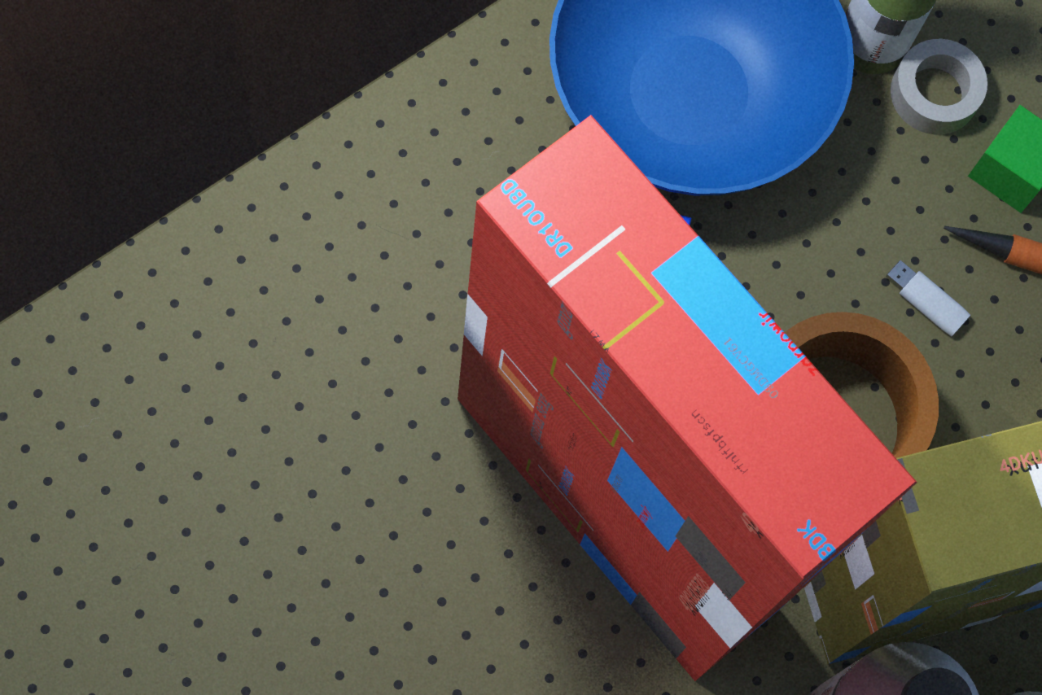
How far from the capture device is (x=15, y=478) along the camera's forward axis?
1081 mm

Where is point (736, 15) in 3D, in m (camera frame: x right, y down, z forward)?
(0.125, -0.192, 1.171)

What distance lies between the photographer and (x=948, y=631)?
107.8cm

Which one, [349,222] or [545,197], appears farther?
[349,222]

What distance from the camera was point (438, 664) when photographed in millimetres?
1065

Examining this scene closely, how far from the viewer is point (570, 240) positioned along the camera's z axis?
813mm

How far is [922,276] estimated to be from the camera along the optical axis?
3.723 ft

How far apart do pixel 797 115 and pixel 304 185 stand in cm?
28.1

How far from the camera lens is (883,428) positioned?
1116mm

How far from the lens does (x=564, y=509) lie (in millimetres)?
1060

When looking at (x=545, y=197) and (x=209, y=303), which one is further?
(x=209, y=303)

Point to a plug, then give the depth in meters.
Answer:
(928, 298), 1.131 meters

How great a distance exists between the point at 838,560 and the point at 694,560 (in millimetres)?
131

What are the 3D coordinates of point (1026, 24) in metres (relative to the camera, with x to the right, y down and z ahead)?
(0.298, -0.191, 1.192)

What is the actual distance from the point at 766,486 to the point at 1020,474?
0.506 ft

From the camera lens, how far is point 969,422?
3.673 ft

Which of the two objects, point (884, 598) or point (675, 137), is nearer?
point (884, 598)

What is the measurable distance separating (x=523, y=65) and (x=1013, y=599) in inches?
16.17
